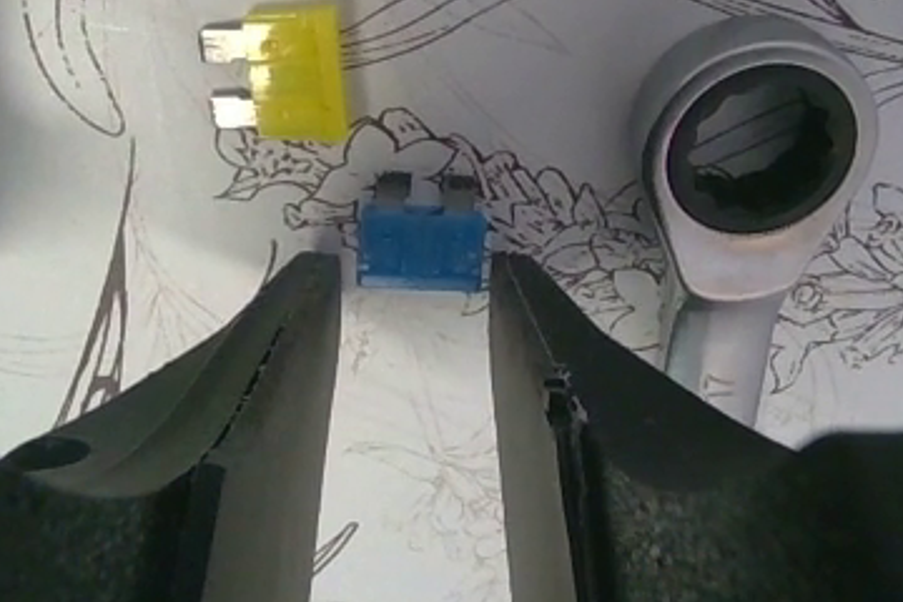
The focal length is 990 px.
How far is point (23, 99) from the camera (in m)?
0.135
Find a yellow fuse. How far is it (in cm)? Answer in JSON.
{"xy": [289, 43], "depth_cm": 13.0}
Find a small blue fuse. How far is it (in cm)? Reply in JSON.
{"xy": [430, 249], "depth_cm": 14.3}
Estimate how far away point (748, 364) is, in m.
0.154
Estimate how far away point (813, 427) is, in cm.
17.3
